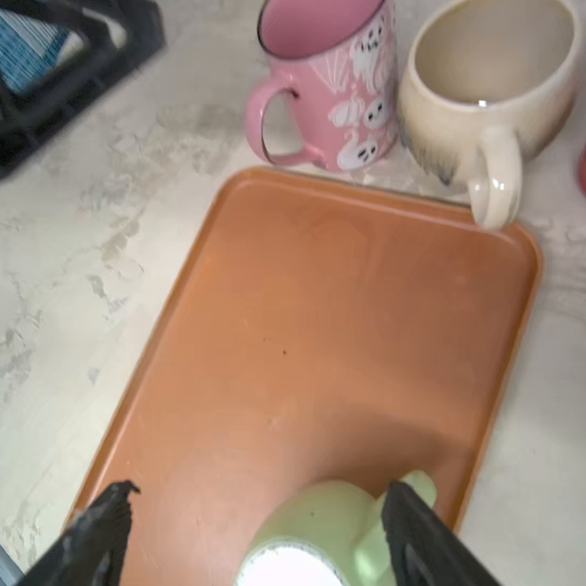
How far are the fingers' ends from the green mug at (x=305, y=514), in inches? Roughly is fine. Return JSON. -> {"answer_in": 4}
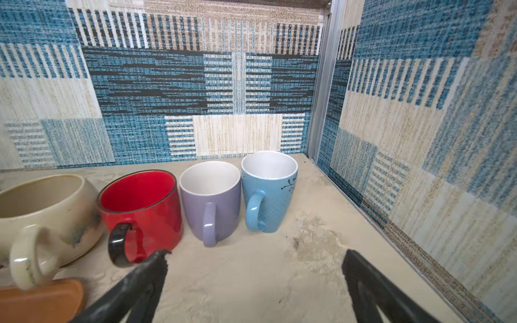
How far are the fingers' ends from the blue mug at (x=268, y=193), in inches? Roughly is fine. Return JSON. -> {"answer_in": 5}
